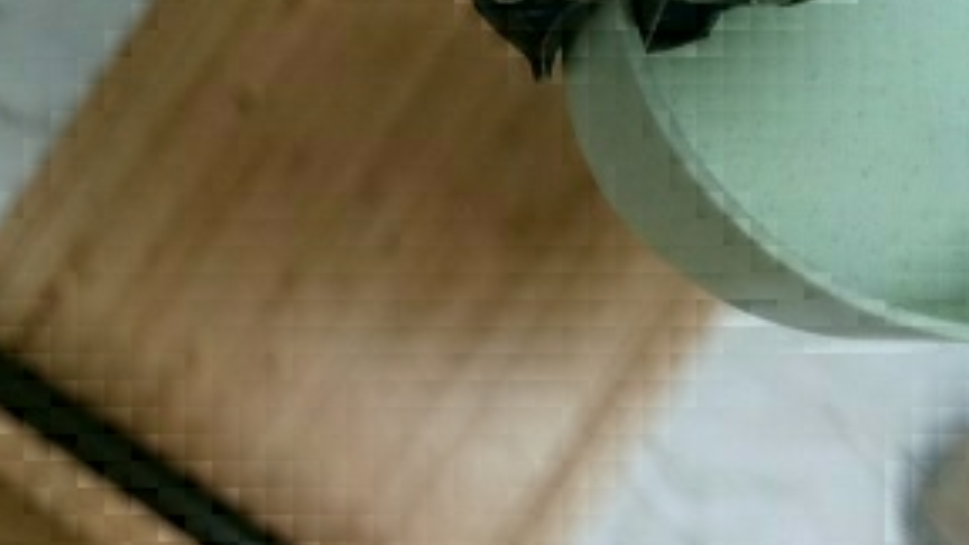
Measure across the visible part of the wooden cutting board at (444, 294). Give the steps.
Real span ≈ 28.5 cm
Edges: (112, 68), (638, 426)
Span in the image = √((638 − 112)² + (426 − 68)²) = 636 px
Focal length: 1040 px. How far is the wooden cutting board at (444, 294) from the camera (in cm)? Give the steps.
Distance = focal length × real span ÷ span in the image = 1040 × 28.5 ÷ 636 = 46.6 cm
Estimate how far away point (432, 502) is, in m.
0.455
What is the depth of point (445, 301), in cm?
45.8
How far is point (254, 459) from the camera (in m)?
0.459
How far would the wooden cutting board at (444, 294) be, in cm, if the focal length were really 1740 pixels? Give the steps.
Distance = focal length × real span ÷ span in the image = 1740 × 28.5 ÷ 636 = 78.0 cm
